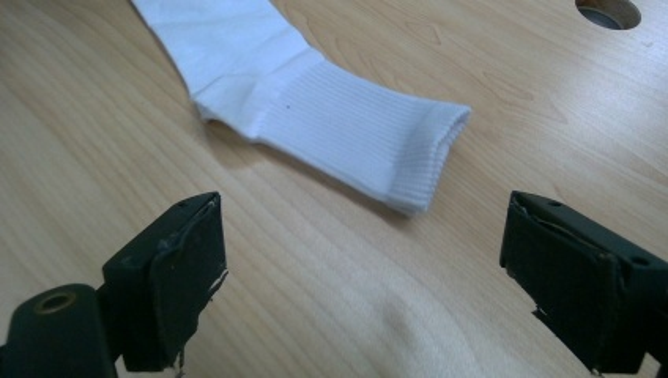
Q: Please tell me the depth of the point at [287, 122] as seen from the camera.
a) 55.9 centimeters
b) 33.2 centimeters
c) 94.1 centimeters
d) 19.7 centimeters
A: d
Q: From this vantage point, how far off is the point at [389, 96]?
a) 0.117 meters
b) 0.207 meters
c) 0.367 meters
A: b
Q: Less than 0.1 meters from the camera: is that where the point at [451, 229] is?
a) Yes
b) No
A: b
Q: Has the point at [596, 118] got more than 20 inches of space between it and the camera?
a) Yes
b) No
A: b
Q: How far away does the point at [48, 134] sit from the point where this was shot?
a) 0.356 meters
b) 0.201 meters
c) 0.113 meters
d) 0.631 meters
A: b
